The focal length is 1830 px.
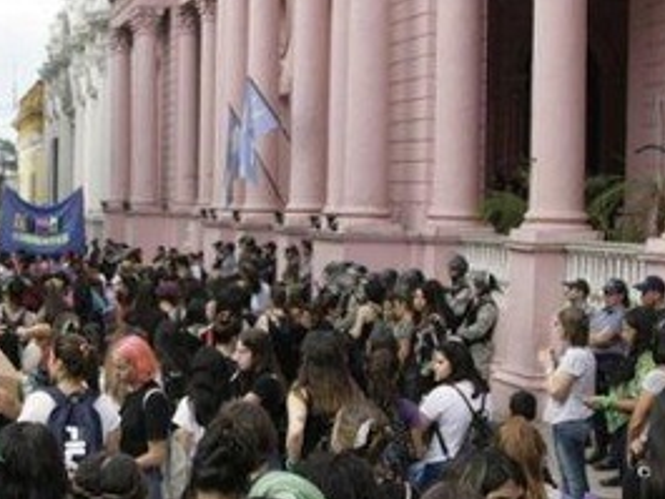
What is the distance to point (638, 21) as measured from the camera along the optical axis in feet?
92.2

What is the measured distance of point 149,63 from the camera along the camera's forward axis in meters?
54.2

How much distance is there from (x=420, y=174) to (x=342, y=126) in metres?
3.00

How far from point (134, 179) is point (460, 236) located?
30997 millimetres

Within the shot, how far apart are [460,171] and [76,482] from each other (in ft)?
65.2

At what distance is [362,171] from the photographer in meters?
27.3

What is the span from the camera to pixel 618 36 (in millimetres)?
36303

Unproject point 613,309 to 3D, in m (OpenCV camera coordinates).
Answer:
(2.41, 0.53, 16.16)

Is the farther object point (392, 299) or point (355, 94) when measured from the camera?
point (355, 94)

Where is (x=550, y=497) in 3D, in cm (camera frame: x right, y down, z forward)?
(83, 96, 712)

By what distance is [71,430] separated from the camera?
9.24 m

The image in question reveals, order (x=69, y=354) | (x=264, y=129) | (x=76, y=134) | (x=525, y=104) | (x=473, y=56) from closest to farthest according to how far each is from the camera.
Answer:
(x=69, y=354), (x=473, y=56), (x=264, y=129), (x=525, y=104), (x=76, y=134)

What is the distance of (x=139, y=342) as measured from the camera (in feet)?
30.5

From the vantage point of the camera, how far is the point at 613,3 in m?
35.7

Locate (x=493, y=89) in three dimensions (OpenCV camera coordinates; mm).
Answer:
(3131, -3153, 36827)

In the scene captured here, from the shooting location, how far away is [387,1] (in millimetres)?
27285

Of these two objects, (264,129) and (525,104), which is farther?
(525,104)

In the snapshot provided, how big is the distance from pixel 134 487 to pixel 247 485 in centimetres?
68

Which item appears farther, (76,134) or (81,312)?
(76,134)

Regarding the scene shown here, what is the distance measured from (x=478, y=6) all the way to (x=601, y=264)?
561cm

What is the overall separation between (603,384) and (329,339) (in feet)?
23.5

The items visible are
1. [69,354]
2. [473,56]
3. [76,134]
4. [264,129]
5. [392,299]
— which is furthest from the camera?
[76,134]

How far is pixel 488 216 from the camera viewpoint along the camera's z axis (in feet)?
83.1
